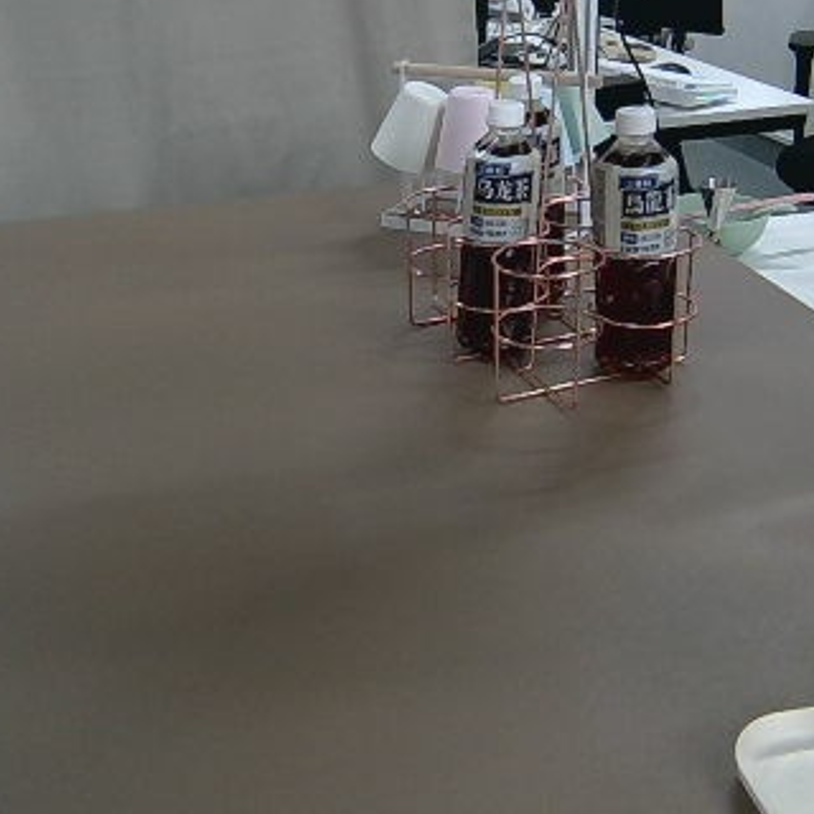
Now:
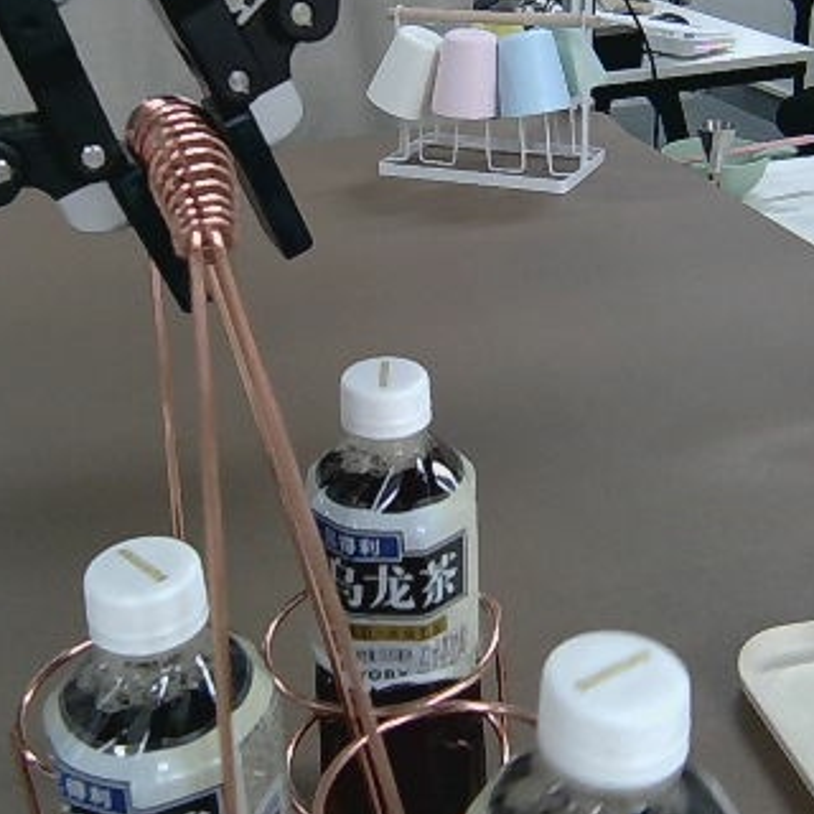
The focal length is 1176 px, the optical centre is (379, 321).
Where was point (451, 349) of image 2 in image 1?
[450, 408]
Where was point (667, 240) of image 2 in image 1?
hidden
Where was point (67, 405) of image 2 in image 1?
[66, 463]
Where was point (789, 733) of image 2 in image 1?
out of view
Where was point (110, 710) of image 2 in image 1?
moved
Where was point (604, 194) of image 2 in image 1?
hidden
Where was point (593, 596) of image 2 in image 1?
[591, 675]
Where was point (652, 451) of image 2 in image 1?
[651, 523]
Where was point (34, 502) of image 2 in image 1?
[31, 564]
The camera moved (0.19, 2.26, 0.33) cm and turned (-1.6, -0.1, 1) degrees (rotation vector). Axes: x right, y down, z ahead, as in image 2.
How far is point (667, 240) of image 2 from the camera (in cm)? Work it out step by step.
Same point in image 1: hidden, so can't triangulate
Depth ≈ 109.9 cm
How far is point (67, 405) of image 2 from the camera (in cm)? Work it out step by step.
Same point in image 1: (66, 463)
Lens distortion: small
Corrected for the turn = (66, 463) rotated by (1.6, 0.1, -1) degrees = (71, 435)
Shift in y = 435 − 405 = 30 px
Pixels from centre = 435 − 321 = 114 px
Depth = (focal length × move down − pixels from centre × move ahead) ÷ shift = (1176 × 2.26 − 114 × 0.33) ÷ 30 = (2657.76 − 37.62) ÷ 30 = 2620.14 ÷ 30 = 87.3 cm
